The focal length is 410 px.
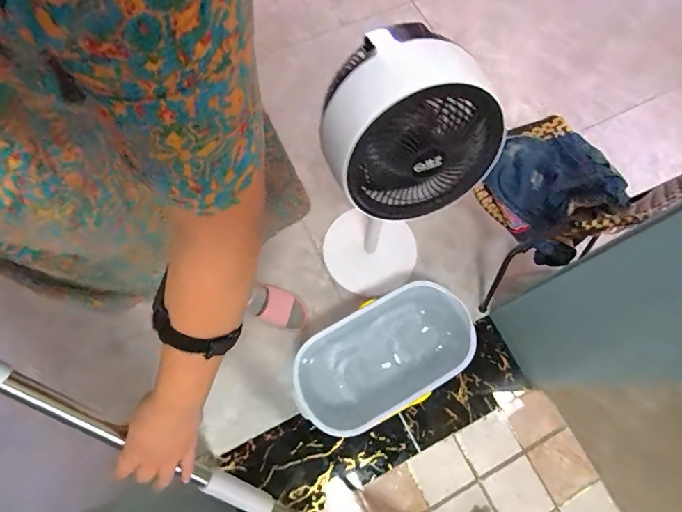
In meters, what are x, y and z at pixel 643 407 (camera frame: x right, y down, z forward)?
(0.598, 0.299, 0.799)

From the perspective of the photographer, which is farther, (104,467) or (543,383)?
(104,467)

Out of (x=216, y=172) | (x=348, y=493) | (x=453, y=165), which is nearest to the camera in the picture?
(x=216, y=172)

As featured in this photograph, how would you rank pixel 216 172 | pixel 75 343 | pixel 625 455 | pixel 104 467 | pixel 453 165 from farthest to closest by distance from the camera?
pixel 104 467 → pixel 75 343 → pixel 625 455 → pixel 453 165 → pixel 216 172

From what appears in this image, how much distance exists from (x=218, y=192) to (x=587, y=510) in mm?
1279

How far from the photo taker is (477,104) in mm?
508

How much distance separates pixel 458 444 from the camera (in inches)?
43.40

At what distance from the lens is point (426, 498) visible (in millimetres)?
1069

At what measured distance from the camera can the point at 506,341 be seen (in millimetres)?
1168

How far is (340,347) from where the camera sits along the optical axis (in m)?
1.152

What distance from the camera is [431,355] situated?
1067 millimetres

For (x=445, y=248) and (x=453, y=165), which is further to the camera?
(x=445, y=248)

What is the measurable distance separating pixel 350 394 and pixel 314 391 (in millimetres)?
101

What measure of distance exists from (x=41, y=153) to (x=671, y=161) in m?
1.808

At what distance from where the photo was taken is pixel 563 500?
1060mm

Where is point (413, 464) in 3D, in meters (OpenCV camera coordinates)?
(0.194, 0.555, 1.082)

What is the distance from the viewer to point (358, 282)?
4.029 ft

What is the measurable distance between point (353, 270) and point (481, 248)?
422 mm

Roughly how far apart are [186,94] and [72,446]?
6.782 ft

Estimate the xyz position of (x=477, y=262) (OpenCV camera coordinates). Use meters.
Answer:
(0.433, 0.022, 1.291)

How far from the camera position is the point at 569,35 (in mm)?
1473

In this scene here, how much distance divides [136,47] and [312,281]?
3.563 ft

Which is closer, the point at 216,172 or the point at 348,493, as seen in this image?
the point at 216,172
